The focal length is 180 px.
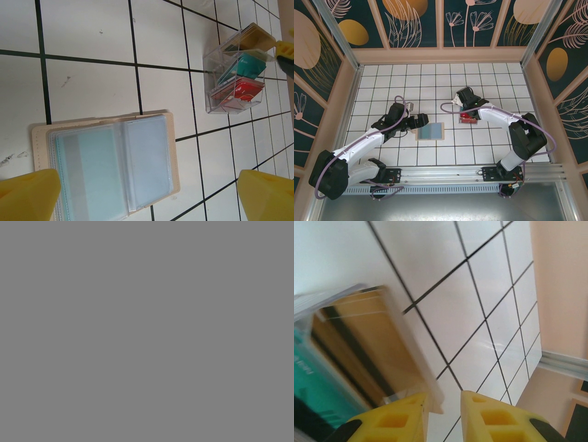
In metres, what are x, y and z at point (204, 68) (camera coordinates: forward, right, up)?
(0.300, 0.098, 0.071)

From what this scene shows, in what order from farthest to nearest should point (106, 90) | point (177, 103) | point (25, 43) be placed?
point (177, 103), point (106, 90), point (25, 43)

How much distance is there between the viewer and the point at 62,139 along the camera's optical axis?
0.157m

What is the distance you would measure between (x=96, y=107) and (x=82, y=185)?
7.4cm

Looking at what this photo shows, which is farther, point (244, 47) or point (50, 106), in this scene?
point (244, 47)

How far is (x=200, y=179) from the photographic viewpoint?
27.3 cm

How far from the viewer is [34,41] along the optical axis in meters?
0.154

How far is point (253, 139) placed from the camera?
39.4 centimetres

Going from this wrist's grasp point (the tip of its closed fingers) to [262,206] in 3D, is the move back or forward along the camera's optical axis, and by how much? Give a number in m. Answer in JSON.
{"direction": "back", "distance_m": 0.018}

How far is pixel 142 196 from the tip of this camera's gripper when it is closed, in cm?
12.0

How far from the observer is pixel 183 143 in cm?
25.6

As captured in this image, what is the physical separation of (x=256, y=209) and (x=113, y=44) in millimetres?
189

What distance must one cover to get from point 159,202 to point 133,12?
23.5 centimetres

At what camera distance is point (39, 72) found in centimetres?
15.4

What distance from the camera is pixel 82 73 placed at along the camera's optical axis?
0.177 metres

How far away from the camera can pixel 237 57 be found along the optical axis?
260mm

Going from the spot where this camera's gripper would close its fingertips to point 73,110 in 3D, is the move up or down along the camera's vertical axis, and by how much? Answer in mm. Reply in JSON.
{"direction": "up", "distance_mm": 36}

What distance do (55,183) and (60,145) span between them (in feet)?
0.230

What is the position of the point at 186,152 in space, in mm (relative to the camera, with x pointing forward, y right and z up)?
(258, 57, -58)

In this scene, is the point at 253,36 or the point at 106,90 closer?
the point at 106,90

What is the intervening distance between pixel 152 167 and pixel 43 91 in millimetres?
138

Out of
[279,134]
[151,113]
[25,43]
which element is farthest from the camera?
[279,134]

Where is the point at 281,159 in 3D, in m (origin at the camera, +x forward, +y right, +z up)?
(0.491, 0.370, -0.130)

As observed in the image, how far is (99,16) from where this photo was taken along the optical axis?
0.193 meters

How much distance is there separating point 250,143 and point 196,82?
0.207m

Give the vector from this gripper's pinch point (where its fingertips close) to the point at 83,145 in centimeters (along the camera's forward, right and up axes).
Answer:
(7.2, -5.9, 0.3)

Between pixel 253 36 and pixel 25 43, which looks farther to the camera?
pixel 253 36
